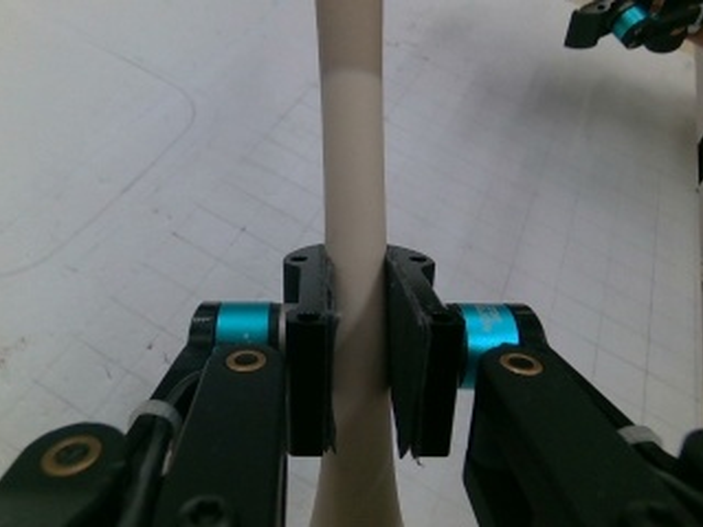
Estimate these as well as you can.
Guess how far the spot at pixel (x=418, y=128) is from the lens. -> 285 mm
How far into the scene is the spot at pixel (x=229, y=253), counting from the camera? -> 203 mm
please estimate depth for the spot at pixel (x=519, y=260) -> 247 mm
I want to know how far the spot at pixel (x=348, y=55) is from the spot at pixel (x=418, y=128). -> 188 mm
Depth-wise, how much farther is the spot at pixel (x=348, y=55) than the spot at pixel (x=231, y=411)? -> 46 mm
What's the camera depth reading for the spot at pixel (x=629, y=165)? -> 318 mm
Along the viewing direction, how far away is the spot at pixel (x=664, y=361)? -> 235 mm
